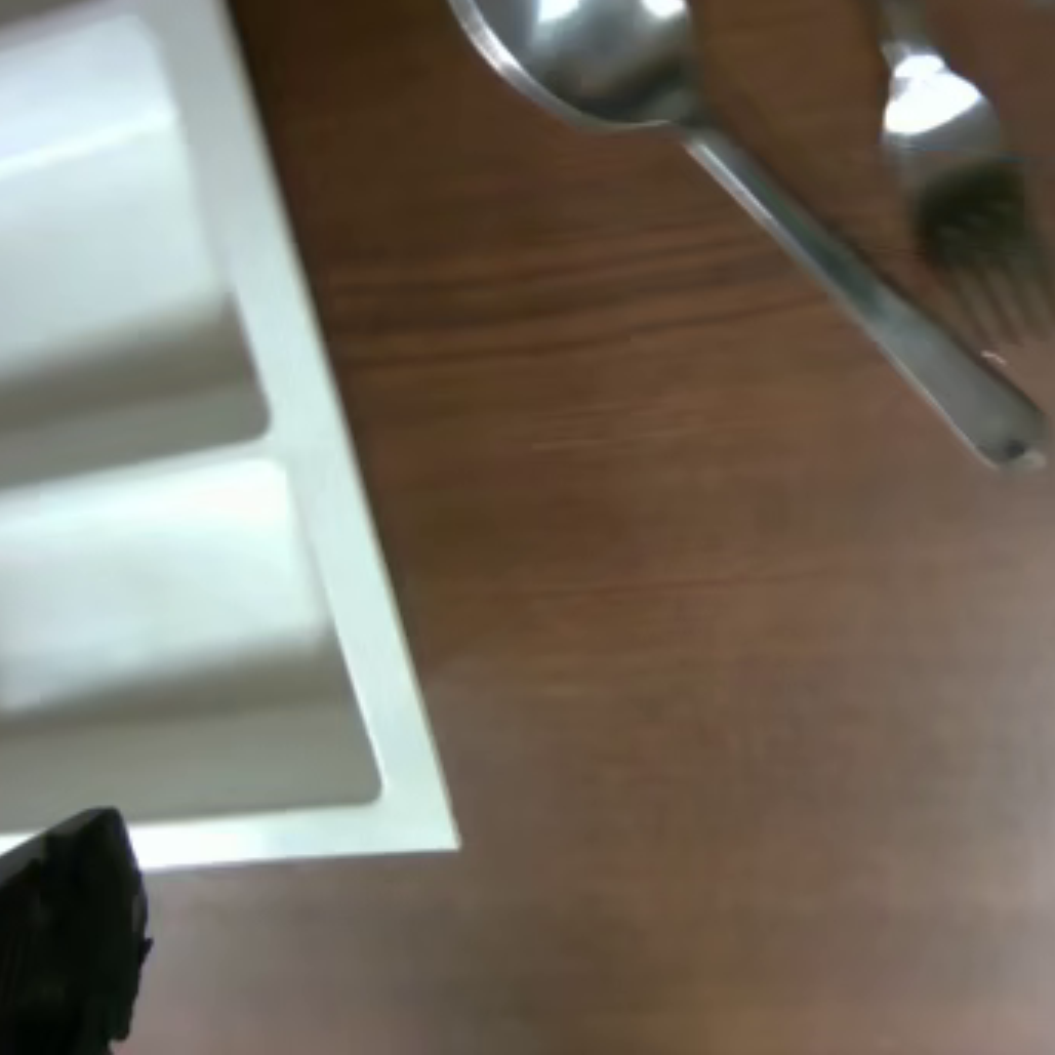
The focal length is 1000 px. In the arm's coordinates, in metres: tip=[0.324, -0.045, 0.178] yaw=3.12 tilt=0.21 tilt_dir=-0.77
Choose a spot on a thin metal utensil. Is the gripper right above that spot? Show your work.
Thin metal utensil: pixel (961, 176)
Spot straight below the gripper: (734, 435)
Offset right in the image ≈ 0.054 m
Offset up in the image ≈ 0.068 m
Image right, in the arm's axes = (cos(yaw), sin(yaw)) = (cos(3.12), sin(3.12)) = (-1.000, 0.022)
Image up, in the arm's axes = (-sin(yaw), cos(yaw)) = (-0.022, -1.000)
Move = offset right × image right + offset up × image up = 0.054 × (-1.000, 0.022) + 0.068 × (-0.022, -1.000) = (-0.055, -0.067) m
Target = tip + move = (0.324, -0.045) + (-0.055, -0.067) = (0.269, -0.112) m
Length of the move = √((-0.055)² + (-0.067)²) = 0.087 m
Lined up (within 0.02 m)? 0.087 ≥ 0.02, so no
